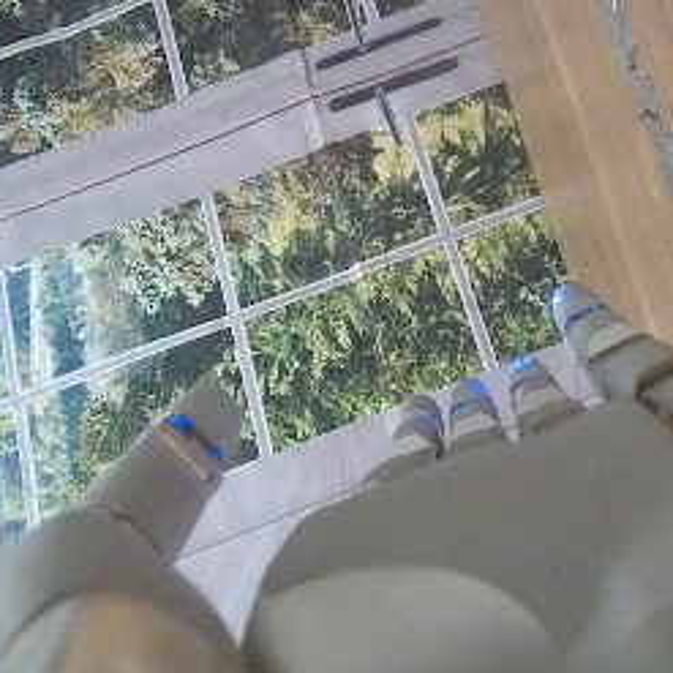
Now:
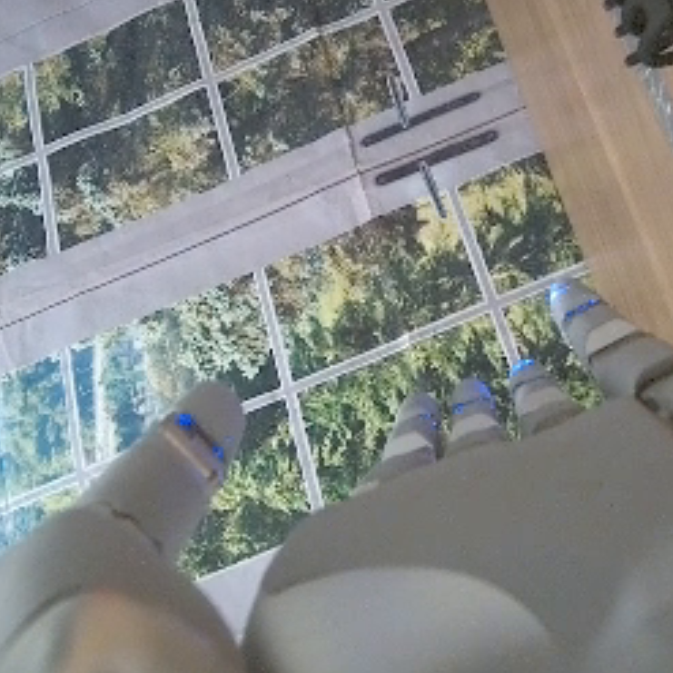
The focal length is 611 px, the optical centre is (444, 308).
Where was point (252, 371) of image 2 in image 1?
[197, 298]
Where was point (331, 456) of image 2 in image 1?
[277, 385]
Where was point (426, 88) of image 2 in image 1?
[385, 12]
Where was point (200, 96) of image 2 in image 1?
[146, 11]
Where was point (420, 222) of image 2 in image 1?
[376, 150]
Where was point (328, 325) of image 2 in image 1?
[277, 253]
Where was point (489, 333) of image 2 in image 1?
[441, 265]
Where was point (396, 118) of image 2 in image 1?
[353, 42]
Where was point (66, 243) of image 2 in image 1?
[2, 161]
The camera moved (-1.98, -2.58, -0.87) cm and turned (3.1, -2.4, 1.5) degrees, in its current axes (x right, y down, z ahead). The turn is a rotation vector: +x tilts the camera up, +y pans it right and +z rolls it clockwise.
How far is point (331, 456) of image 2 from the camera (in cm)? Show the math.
Match in image 1: (277, 385)
Lens distortion: small, but non-square pixels can throw off triangulation
Estimated depth ≈ 52.0 cm
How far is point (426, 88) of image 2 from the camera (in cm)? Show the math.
Match in image 1: (385, 12)
Lens distortion: small, but non-square pixels can throw off triangulation
Estimated depth ≈ 60.6 cm
